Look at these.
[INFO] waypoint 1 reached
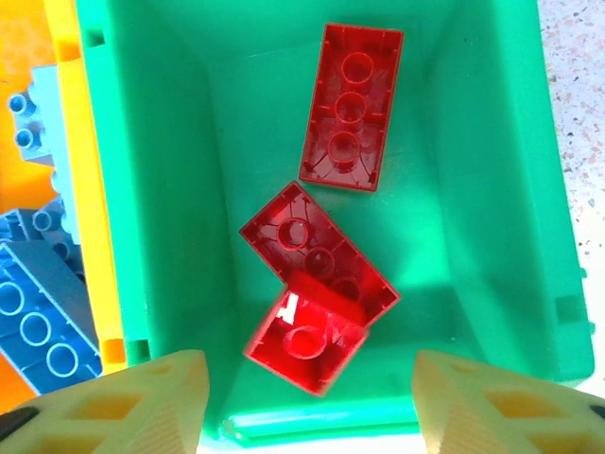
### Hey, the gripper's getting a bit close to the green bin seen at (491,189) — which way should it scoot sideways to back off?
Left

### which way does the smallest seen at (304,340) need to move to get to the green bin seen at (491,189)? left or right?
Right

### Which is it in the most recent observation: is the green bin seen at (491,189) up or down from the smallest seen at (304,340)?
Up

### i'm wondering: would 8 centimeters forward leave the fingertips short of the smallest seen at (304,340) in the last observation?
Nope

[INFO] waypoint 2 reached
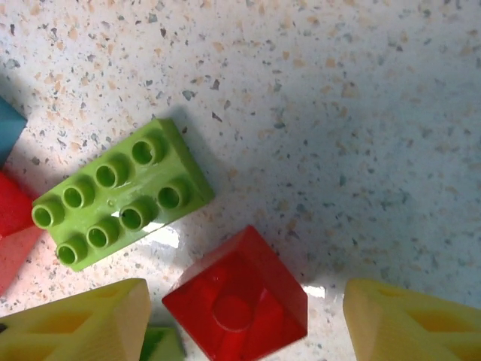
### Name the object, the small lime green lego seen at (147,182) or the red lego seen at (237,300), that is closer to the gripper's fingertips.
The red lego

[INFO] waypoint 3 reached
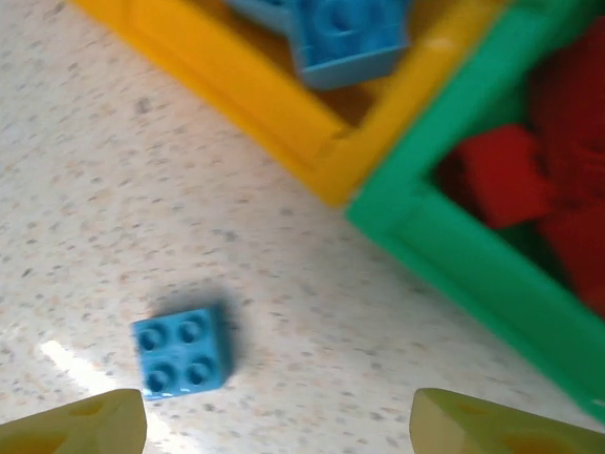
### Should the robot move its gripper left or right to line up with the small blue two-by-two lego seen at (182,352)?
Left

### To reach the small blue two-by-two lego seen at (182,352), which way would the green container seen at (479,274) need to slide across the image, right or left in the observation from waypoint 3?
Left

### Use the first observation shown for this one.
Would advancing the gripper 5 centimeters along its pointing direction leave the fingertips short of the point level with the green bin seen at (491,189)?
Nope

